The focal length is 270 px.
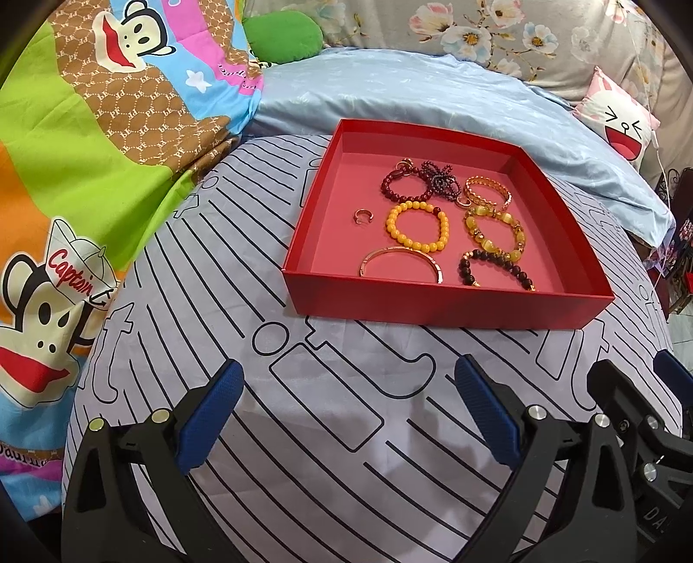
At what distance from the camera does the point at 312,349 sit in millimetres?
168

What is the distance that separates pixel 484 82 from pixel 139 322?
1059 millimetres

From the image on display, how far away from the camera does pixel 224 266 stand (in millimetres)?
209

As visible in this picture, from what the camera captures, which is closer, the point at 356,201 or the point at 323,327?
the point at 323,327

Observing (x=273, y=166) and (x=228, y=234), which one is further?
(x=273, y=166)

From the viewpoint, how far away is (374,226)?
0.23 m

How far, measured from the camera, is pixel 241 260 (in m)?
0.21

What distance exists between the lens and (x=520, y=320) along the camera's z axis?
0.16 meters

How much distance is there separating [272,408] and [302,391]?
0.02m

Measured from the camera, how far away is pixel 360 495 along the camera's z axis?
114 millimetres

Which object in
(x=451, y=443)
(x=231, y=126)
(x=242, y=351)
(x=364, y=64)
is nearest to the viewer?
(x=451, y=443)

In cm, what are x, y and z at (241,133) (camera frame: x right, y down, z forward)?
(-19.5, -27.5, 41.1)

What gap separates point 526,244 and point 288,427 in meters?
0.26

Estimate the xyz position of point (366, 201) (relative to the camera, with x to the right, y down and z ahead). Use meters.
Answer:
(0.019, -0.079, 0.254)

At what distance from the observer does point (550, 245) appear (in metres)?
0.21

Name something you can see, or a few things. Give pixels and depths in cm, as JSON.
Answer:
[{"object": "red tray", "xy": [450, 299], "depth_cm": 14.4}]

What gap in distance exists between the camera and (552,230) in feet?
0.69

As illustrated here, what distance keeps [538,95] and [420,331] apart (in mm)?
1195
